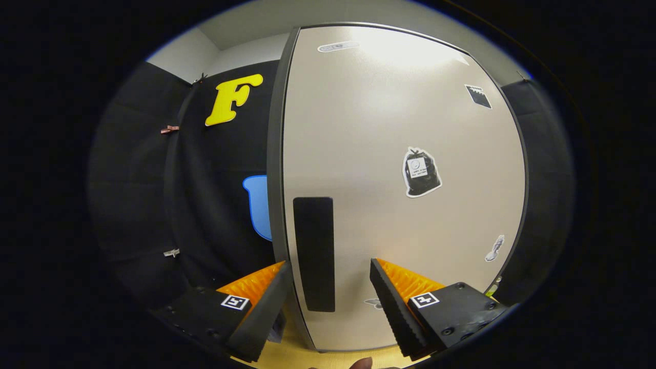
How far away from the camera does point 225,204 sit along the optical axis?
607 mm

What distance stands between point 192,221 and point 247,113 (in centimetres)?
61.7

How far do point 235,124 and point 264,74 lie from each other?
0.33 metres

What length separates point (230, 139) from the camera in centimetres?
59.1

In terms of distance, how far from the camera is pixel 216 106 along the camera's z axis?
0.56m

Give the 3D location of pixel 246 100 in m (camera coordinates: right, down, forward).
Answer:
(-0.381, -0.462, 0.574)

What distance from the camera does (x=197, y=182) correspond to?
0.57 m

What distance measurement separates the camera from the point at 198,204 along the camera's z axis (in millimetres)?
579

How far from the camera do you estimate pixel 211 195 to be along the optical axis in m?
0.59

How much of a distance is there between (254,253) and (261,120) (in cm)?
64.5

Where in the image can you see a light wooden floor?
[287,353]

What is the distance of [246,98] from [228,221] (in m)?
0.62

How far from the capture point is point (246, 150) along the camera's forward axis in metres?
0.60

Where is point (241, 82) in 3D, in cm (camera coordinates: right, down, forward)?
(-44.3, -60.7, 55.5)

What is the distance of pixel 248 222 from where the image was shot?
620 millimetres
